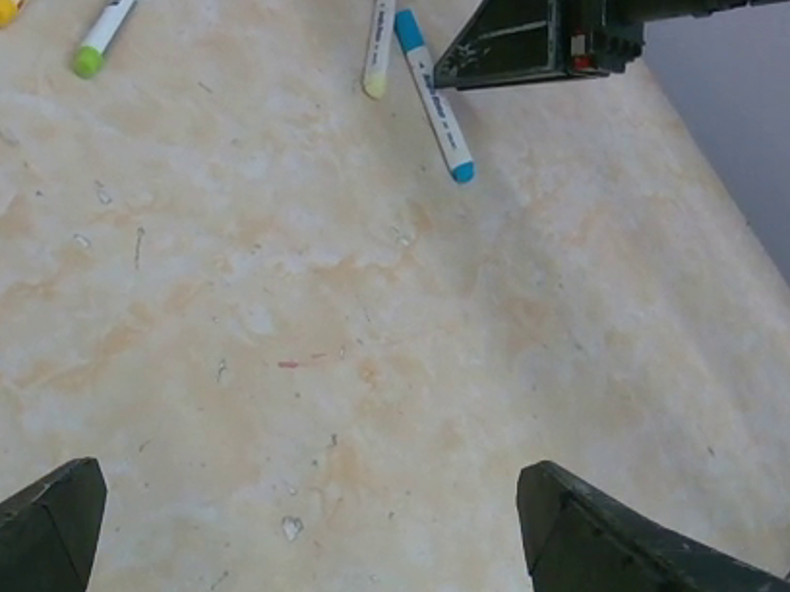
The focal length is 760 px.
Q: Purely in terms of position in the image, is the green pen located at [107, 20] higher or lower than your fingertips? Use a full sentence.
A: In the image, the green pen located at [107, 20] appears higher than the fingertips.
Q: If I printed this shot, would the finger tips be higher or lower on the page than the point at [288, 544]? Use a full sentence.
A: The finger tips are higher in the shot.
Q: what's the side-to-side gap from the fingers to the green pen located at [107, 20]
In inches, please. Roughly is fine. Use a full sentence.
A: The left/right displacement of the green pen located at [107, 20] relative to the tool tip is 3 inches left.
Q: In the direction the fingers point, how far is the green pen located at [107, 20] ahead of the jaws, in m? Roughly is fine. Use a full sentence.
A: Depth-wise, along the approach, the green pen located at [107, 20] lies in front of the fingers by 0.24 metres.
